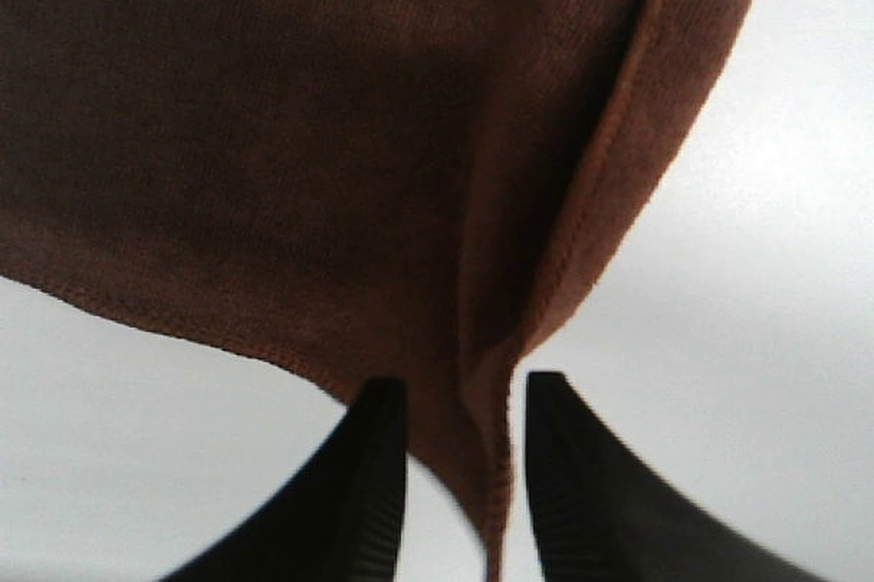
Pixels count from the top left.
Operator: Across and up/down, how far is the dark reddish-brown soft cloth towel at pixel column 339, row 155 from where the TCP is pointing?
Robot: 27 millimetres to the left / 31 millimetres up
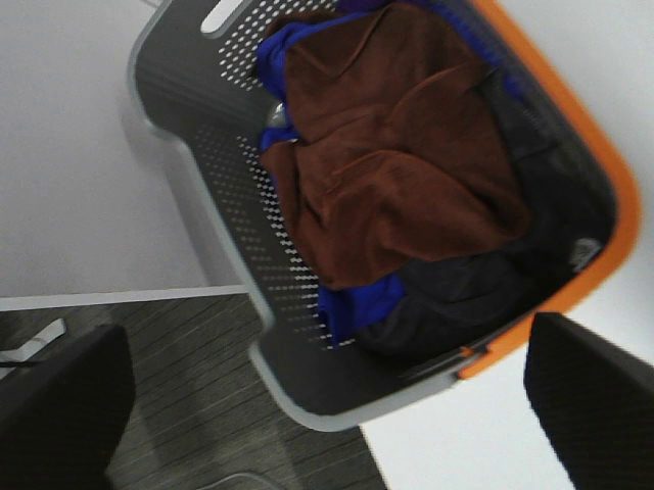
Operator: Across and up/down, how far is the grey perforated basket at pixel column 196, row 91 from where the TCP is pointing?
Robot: 122 millimetres to the left / 16 millimetres up
